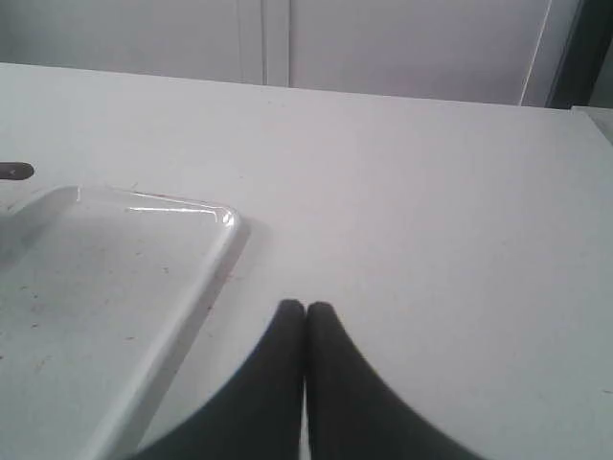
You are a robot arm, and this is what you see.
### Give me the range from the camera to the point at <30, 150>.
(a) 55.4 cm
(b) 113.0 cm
(a)

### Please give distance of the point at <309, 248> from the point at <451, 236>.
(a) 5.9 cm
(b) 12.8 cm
(b)

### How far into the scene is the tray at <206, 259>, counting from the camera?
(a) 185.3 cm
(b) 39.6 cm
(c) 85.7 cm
(b)

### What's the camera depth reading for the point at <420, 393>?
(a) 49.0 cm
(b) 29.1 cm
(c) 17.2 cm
(b)

